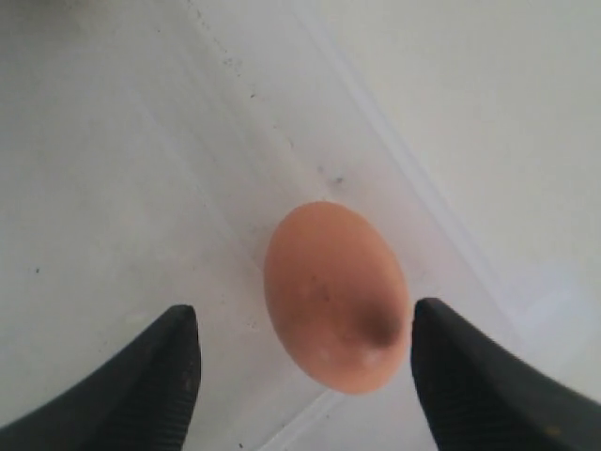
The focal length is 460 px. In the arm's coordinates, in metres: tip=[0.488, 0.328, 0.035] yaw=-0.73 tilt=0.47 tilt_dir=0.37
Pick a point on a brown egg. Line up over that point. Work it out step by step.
Brown egg: at (336, 296)
Spot straight below the gripper: (298, 332)
Gap right in the image ≈ 0.010 m
Gap up in the image ≈ 0.010 m
Image right, in the arm's axes = (cos(yaw), sin(yaw)) = (cos(-0.73), sin(-0.73)) = (0.745, -0.667)
Image up, in the arm's axes = (-sin(yaw), cos(yaw)) = (0.667, 0.745)
Move = gap right · image right + gap up · image up = 0.010 · (0.745, -0.667) + 0.010 · (0.667, 0.745) = (0.014, 0.001) m
Target = tip + move = (0.488, 0.328) + (0.014, 0.001) = (0.502, 0.329) m
Distance to move = √(0.014² + 0.001²) = 0.014 m
Lined up to begin with (within 0.02 m)? 0.014 < 0.02, so yes
